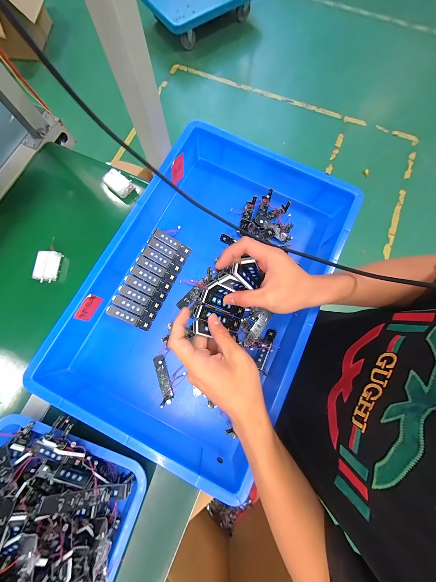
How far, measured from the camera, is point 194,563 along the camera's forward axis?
663mm

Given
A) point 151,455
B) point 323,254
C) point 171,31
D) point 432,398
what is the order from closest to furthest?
point 432,398, point 151,455, point 323,254, point 171,31

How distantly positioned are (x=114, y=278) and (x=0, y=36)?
2.40m

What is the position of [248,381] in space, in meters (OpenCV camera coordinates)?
(0.031, 0.095, 0.208)

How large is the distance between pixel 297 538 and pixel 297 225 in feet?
1.51

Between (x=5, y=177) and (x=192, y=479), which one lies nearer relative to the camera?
(x=192, y=479)

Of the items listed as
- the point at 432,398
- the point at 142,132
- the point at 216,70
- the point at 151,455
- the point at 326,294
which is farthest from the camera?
the point at 216,70

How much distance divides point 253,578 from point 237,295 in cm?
110.5

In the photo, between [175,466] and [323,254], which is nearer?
[175,466]

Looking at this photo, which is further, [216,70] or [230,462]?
[216,70]

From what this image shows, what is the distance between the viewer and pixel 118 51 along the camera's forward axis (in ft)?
0.75

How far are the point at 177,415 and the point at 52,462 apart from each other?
0.19m

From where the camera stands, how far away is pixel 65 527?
0.28 meters

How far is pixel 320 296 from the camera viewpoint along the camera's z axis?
0.25 meters

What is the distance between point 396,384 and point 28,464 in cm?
52.2

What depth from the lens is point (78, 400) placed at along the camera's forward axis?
0.982 ft

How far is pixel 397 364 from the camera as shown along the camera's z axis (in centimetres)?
22.3

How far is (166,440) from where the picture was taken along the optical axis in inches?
12.03

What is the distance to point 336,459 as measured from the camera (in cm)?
23.9

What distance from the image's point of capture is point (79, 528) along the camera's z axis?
0.28 m

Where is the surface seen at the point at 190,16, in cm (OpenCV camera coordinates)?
(-20.6, -202.4, 145.6)

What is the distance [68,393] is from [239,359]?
0.915 ft

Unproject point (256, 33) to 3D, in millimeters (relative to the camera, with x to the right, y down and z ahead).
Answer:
(326, -2228, 1704)
